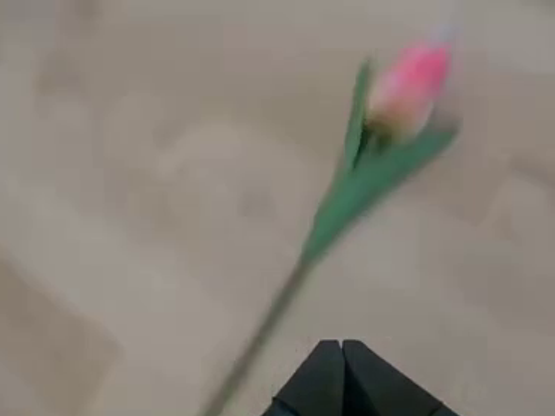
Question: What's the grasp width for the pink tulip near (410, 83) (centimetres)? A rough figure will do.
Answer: Approx. 3 centimetres

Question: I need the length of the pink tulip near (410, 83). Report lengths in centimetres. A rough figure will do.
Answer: Approx. 4 centimetres

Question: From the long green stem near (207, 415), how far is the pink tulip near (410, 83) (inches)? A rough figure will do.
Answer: Approx. 7 inches

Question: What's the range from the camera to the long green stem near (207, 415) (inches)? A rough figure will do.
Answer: Approx. 9 inches

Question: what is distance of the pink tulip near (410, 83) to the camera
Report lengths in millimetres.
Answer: Approx. 226 millimetres

